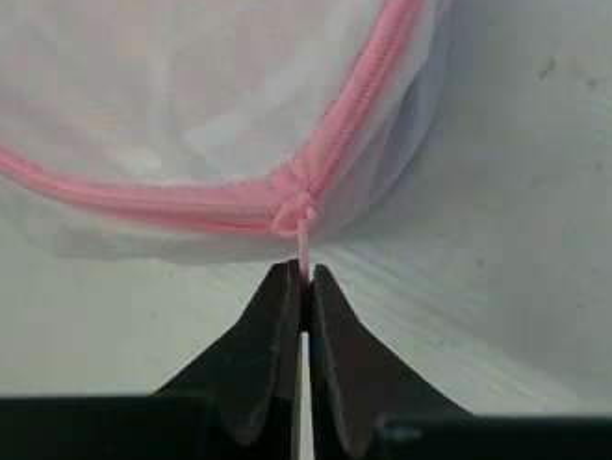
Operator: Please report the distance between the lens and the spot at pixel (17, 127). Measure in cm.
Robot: 16.8 cm.
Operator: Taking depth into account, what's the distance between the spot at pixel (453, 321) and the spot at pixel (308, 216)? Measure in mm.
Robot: 124 mm.
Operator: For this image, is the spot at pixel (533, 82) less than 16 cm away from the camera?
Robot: No.
